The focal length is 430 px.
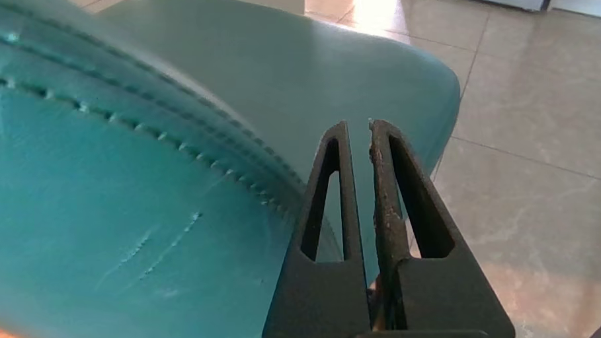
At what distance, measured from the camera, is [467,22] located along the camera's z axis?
1.782 metres

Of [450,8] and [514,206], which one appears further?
[450,8]

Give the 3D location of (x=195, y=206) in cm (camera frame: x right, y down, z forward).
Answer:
(-2.3, 0.8, 9.6)

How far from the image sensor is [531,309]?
86.7 cm

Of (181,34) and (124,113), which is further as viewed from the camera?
(181,34)

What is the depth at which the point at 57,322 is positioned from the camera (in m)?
0.124

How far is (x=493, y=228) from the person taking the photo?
1016 mm

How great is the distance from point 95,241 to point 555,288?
1.028m

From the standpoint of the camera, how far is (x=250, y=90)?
14.41 inches

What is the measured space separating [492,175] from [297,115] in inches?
37.98

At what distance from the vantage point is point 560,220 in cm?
102.5

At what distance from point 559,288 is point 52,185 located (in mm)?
1047

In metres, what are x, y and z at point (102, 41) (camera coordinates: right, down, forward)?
(-0.032, -0.021, 0.071)

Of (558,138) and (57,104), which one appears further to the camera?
(558,138)

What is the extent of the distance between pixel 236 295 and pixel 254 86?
0.262m

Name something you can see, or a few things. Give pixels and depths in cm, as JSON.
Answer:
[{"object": "teal stool", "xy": [73, 171], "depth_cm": 7.8}]

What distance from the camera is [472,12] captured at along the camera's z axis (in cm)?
184.5

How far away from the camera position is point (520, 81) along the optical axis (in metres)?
1.461
